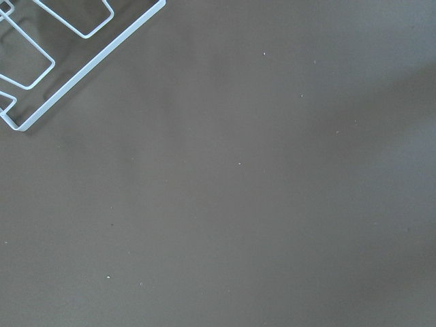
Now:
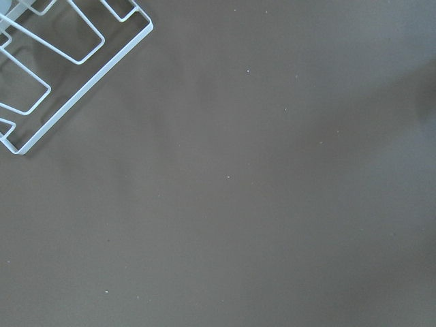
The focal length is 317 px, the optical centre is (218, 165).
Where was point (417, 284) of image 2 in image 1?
[426, 281]
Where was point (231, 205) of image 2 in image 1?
[241, 193]
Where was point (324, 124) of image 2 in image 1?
[341, 113]
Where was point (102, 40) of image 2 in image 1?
[111, 13]
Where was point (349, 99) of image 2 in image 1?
[367, 88]
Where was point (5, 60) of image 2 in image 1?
[7, 30]
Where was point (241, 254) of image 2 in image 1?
[249, 244]
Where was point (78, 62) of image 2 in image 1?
[85, 36]
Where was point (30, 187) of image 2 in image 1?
[30, 166]
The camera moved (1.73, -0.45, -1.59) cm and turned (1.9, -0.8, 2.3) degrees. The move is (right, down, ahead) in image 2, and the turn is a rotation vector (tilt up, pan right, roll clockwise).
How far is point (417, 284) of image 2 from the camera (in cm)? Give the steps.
Same point in image 1: (426, 281)
Lens distortion: small
With the camera's turn undone = (426, 281) rotated by (-1.9, 0.8, -2.3) degrees = (440, 285)
Disparity in x = 440 - 417 = 23 px
Pixels from centre = 440 - 218 = 222 px
Depth = (focal length × move right - pixels from centre × move ahead) / disparity = (317 × 1.73 - 222 × (-1.59)) / 23 = (548.41 - (-352.98)) / 23 = 901.39 / 23 = 39.2 cm
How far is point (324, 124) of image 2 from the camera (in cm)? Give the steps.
Same point in image 1: (341, 113)
Lens distortion: small
With the camera's turn undone = (341, 113) rotated by (-1.9, 0.8, -2.3) degrees = (343, 119)
Disparity in x = 343 - 324 = 19 px
Pixels from centre = 343 - 218 = 125 px
Depth = (focal length × move right - pixels from centre × move ahead) / disparity = (317 × 1.73 - 125 × (-1.59)) / 19 = (548.41 - (-198.75)) / 19 = 747.16 / 19 = 39.3 cm
